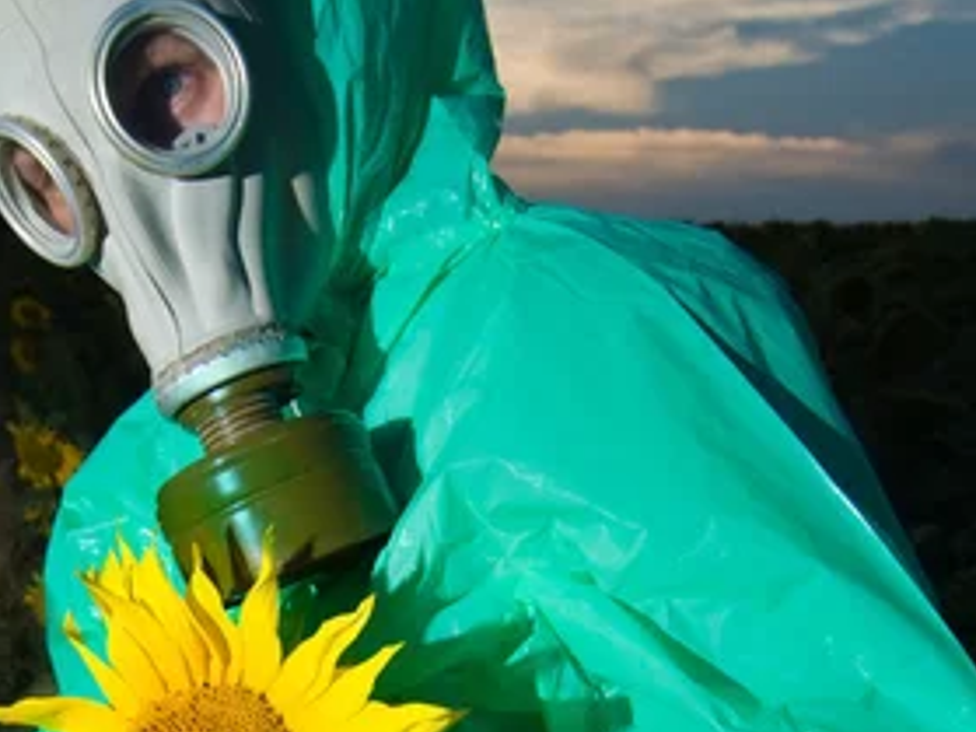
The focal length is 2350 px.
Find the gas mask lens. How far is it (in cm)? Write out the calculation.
Pixel: (173, 85)
Edge pixels: (141, 1), (201, 173)
Apparent size = √((201 − 141)² + (173 − 1)²) = 182 px
Real size ≈ 7.7 cm
Depth = focal length × real size ÷ apparent size = 2350 × 7.7 ÷ 182 = 99.4 cm
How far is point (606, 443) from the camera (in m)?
0.941
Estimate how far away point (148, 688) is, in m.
0.917
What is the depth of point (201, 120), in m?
1.004
